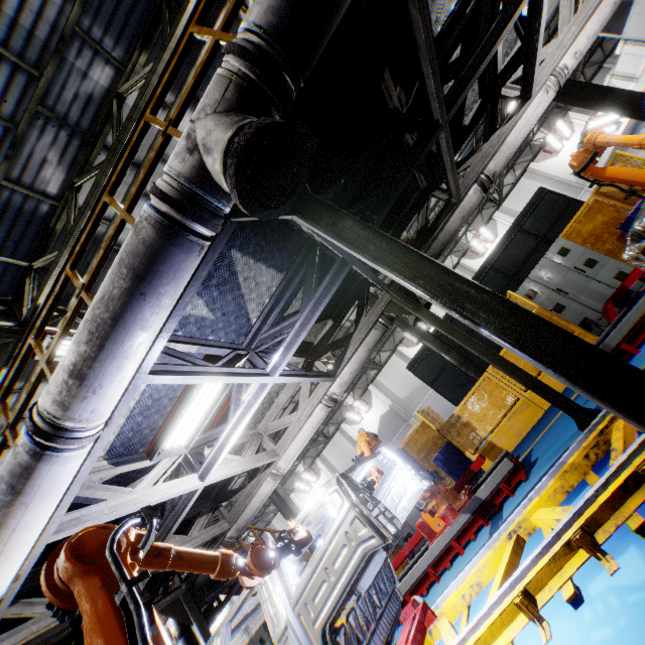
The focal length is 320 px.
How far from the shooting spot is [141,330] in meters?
2.39

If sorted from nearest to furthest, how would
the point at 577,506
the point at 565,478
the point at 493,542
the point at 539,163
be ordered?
1. the point at 577,506
2. the point at 565,478
3. the point at 493,542
4. the point at 539,163

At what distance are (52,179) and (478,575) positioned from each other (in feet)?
30.1

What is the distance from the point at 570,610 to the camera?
7.17ft

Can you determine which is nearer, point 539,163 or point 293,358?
point 293,358

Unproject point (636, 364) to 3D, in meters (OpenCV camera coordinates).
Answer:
(4.28, 0.57, 4.40)

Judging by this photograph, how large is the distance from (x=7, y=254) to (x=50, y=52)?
369cm

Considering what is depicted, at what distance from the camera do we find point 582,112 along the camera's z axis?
2238cm

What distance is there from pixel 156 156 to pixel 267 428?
5354 mm

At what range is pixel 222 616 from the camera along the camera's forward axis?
96.7ft

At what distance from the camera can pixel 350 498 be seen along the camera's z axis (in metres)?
2.96

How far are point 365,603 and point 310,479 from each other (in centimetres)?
2559

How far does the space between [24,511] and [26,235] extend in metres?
6.06

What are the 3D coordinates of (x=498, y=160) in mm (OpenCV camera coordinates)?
(3108, -2859, 5699)

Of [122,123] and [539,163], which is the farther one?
[539,163]

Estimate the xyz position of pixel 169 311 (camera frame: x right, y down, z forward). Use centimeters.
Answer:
(-121, -8, 255)

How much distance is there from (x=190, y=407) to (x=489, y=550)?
3.96 m

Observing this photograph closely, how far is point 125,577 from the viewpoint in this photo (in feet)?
5.52

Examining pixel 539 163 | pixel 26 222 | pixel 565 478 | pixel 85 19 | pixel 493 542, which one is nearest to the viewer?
pixel 565 478

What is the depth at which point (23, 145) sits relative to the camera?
5648 mm

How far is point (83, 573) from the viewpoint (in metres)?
1.67

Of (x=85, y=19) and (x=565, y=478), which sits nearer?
(x=565, y=478)

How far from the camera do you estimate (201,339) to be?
4227mm
